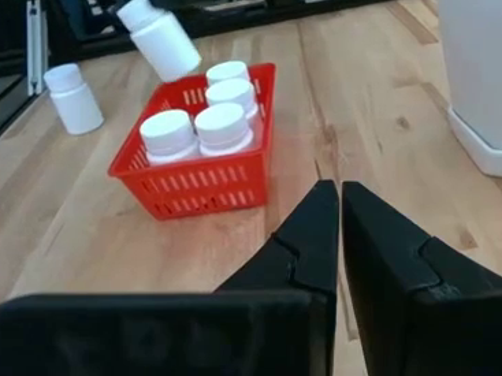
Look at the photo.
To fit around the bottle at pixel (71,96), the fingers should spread 39mm.
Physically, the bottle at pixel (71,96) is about 74mm in length.
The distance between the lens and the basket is 315mm.
